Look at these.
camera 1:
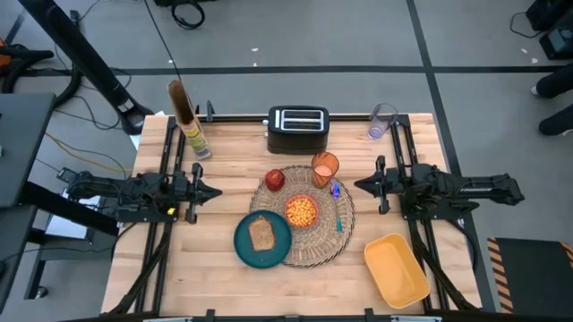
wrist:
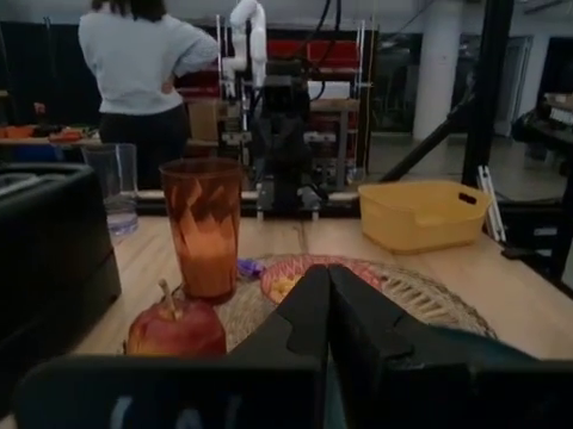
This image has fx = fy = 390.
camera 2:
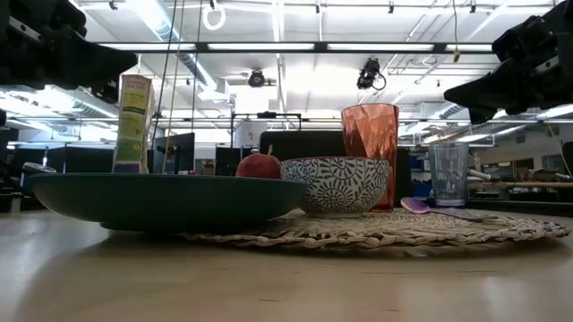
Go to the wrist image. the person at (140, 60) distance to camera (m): 1.96
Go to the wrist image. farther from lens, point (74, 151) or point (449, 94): point (449, 94)
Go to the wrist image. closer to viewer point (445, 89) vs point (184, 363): point (184, 363)
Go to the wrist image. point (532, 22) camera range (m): 4.98
